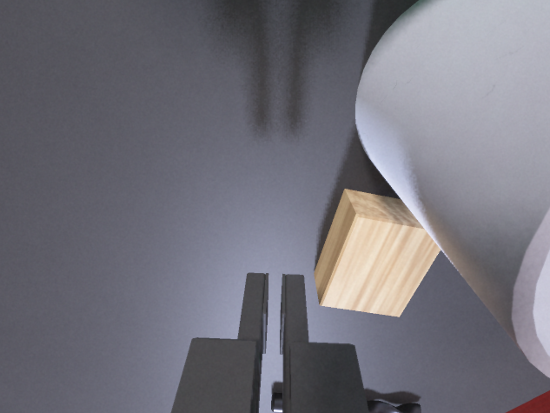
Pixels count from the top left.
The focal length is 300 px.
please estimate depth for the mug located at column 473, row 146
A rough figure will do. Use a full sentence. Looking through the camera, the mug located at column 473, row 146 is about 5 cm away.
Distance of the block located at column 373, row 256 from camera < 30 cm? yep
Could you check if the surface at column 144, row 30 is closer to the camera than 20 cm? yep
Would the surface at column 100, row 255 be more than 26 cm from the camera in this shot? nope
